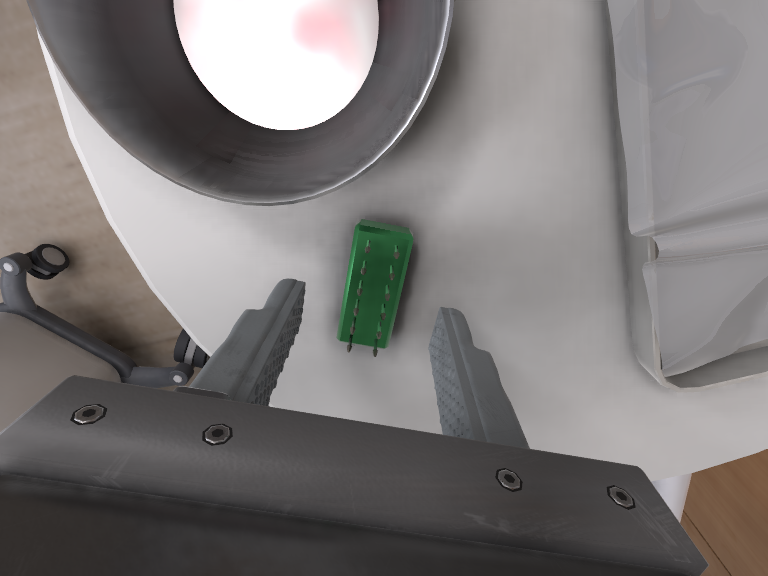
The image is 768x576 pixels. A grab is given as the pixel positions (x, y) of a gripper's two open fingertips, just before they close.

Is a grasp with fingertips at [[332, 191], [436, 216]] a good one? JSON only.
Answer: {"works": false, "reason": "slips"}

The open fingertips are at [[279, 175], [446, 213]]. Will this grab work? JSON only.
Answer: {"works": false, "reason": "misses"}

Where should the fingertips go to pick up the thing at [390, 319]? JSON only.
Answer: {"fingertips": [[322, 275], [423, 294]]}

